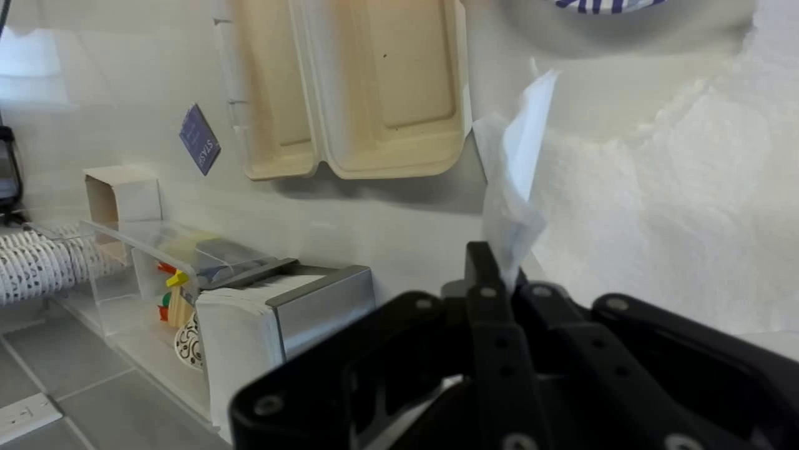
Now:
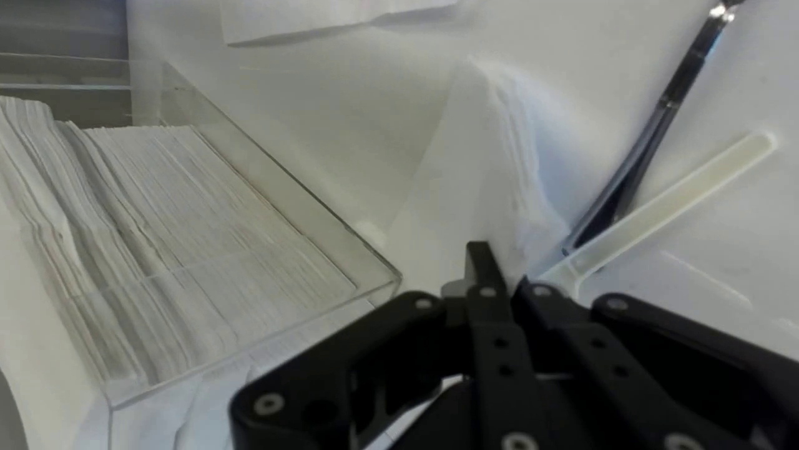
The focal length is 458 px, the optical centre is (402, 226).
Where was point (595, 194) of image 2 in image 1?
out of view
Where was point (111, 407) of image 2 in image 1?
out of view
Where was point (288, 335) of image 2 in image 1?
out of view
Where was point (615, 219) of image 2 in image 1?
out of view
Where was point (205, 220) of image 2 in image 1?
out of view
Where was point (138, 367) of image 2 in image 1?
out of view
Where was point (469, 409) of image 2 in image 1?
on the gripper
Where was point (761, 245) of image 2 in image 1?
out of view
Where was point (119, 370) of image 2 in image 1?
out of view
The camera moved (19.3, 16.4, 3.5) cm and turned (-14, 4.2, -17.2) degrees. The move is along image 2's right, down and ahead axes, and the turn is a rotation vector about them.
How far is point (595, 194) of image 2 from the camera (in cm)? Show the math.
In image 1: out of view, so can't triangulate
Estimated depth ≈ 19.3 cm
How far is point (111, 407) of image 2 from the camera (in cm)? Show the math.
In image 1: out of view, so can't triangulate
Estimated depth ≈ 16.5 cm
